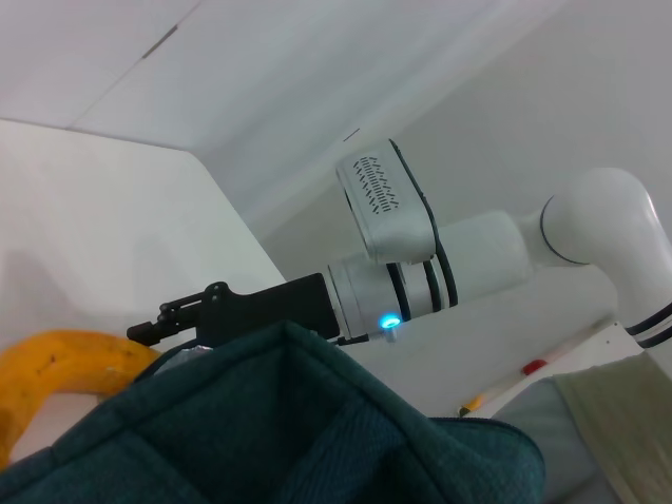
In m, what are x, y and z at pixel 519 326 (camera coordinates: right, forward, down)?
(0.444, 1.567, 0.180)

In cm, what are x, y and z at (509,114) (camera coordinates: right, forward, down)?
(40.0, 150.1, -31.9)

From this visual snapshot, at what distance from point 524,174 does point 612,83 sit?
0.265m

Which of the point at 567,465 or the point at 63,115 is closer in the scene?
the point at 63,115

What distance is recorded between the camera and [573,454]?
2.807 ft

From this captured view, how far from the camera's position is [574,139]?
4.867 feet

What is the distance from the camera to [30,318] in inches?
16.63

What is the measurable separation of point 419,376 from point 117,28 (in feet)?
4.213

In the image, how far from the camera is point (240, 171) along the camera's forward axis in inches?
41.06

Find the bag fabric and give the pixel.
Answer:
[315,443]

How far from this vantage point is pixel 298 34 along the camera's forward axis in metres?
0.719

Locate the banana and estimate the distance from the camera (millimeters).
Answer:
(61, 368), 379 millimeters

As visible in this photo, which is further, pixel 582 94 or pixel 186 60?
pixel 582 94

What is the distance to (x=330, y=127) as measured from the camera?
114.2 centimetres

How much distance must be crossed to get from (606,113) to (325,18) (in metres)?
0.961

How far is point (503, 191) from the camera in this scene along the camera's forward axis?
1.535m

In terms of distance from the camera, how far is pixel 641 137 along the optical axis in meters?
1.456

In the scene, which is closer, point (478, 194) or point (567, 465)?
point (567, 465)

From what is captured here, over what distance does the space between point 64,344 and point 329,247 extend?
4.163 ft
